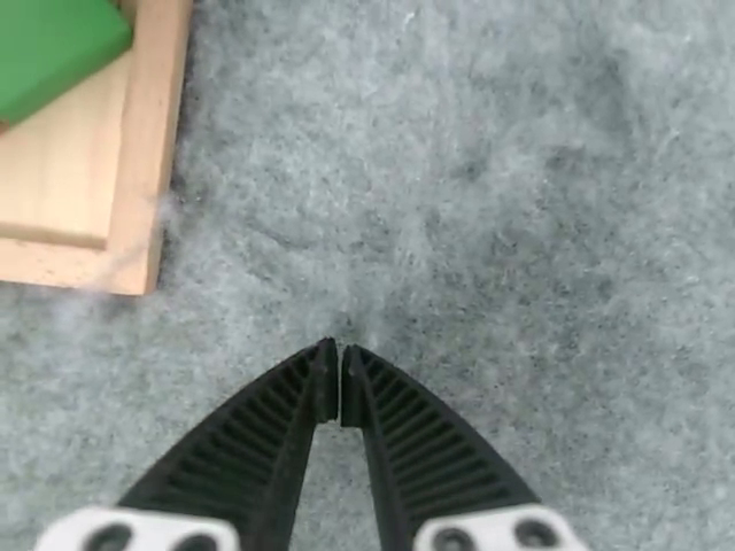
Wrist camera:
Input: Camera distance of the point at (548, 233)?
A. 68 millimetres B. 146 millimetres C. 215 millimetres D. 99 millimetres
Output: B
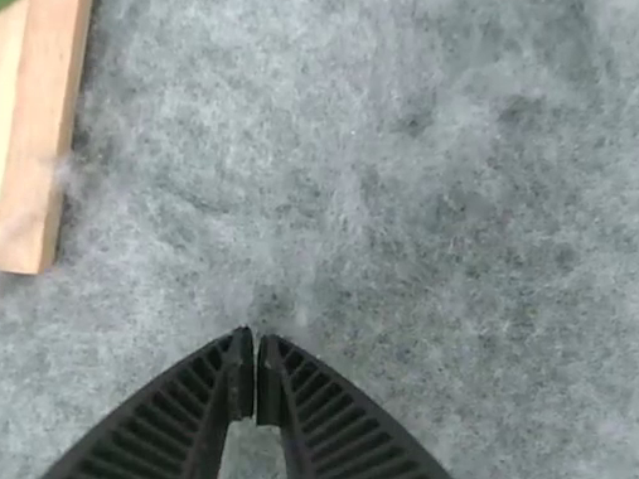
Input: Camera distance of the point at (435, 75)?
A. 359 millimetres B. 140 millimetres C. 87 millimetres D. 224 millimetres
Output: B
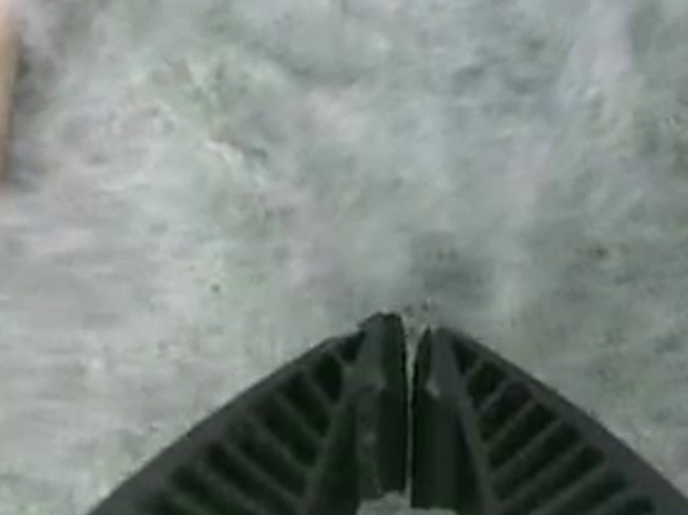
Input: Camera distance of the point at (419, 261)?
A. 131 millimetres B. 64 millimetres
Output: A
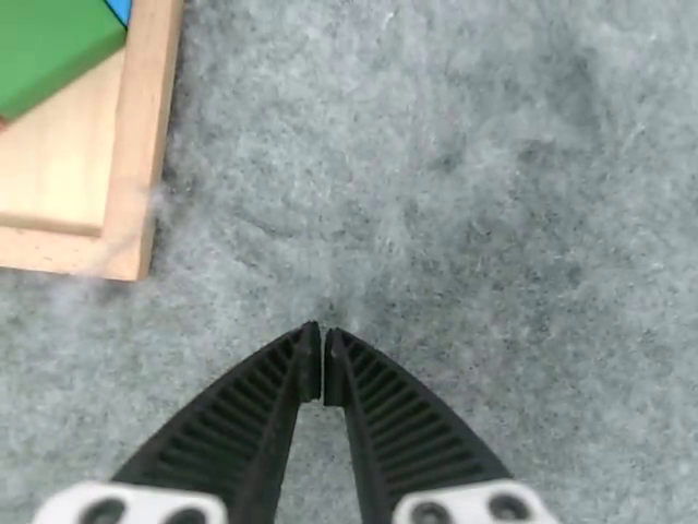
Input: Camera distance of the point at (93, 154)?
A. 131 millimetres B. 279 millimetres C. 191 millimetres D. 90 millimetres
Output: A
